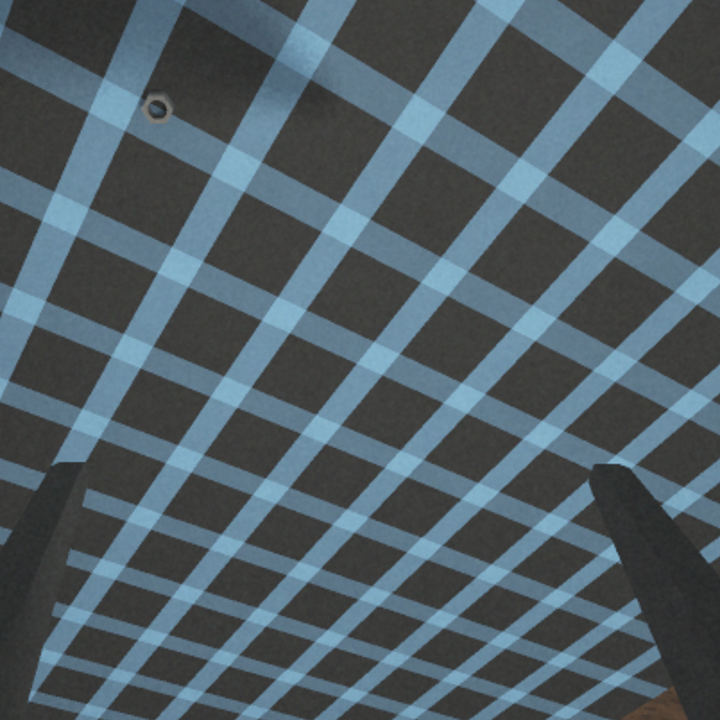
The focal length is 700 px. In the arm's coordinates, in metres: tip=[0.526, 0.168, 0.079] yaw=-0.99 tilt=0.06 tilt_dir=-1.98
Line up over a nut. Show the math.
Nut: at (153, 115)
Spot straight below the gripper: (297, 157)
Gap right in the image ~ -0.052 m
Gap up in the image ~ 0.017 m
Image right, in the arm's axes = (cos(yaw), sin(yaw)) = (cos(-0.99), sin(-0.99)) = (0.549, -0.836)
Image up, in the arm's axes = (-sin(yaw), cos(yaw)) = (0.836, 0.549)
Move = gap right * image right + gap up * image up = -0.052 * (0.549, -0.836) + 0.017 * (0.836, 0.549) = (-0.014, 0.053) m
New position = tip + move = (0.526, 0.168) + (-0.014, 0.053) = (0.512, 0.221) m
Length of the move = sqrt((-0.014)**2 + 0.053**2) = 0.055 m
Lined up already (within 0.02 m)? 0.055 >= 0.02, so no
